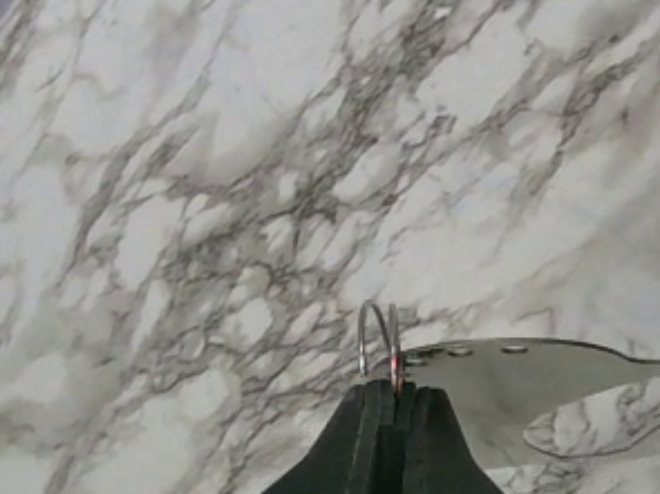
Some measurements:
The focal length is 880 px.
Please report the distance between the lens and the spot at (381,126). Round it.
approx. 42 centimetres
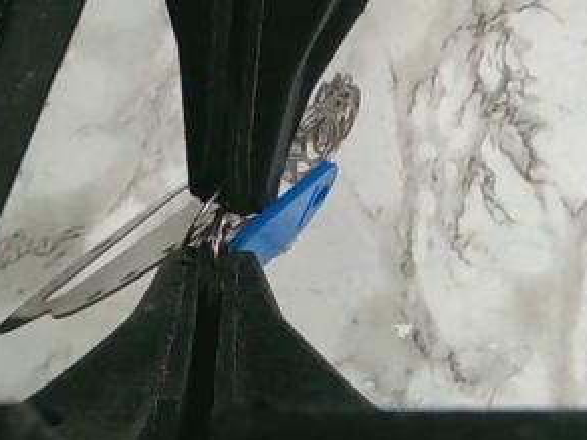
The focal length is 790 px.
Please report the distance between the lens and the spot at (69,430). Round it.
approx. 7 centimetres
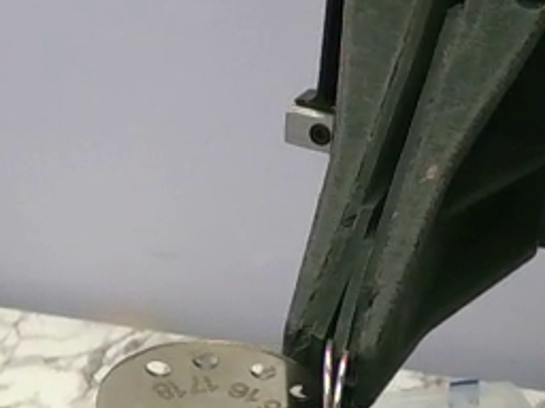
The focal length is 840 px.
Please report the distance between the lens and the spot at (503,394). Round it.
approx. 67 centimetres
